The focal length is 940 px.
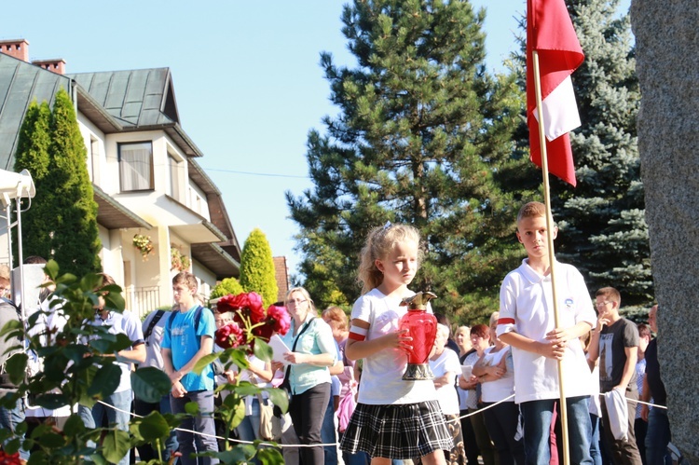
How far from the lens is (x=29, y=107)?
79.3 feet

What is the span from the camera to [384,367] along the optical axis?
5.32 metres

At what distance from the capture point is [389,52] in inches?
1111

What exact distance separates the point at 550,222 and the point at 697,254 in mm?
2097

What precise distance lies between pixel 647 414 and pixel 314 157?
2030cm

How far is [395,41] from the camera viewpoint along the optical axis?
28.2 metres

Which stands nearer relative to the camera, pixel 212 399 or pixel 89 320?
pixel 89 320

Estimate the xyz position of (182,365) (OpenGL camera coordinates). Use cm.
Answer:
(-154, -123, -863)

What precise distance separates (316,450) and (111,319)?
2.13 metres

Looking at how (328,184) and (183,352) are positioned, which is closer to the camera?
(183,352)

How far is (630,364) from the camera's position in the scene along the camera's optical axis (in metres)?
8.59

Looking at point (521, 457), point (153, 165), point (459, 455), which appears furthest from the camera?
point (153, 165)

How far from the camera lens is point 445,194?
88.7 feet

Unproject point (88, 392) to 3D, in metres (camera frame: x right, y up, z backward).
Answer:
(-0.73, -0.45, -2.63)

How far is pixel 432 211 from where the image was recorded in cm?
2755

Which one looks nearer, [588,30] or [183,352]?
[183,352]

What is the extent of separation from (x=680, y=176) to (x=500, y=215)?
935 inches

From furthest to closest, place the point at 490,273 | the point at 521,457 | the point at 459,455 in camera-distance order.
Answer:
1. the point at 490,273
2. the point at 459,455
3. the point at 521,457

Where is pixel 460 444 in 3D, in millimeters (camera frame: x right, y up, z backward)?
(1133, -2162, -9539)

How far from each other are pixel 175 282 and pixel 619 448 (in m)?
4.35

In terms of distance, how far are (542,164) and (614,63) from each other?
56.7ft

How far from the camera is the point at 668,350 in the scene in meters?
3.42

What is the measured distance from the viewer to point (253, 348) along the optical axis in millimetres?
3127
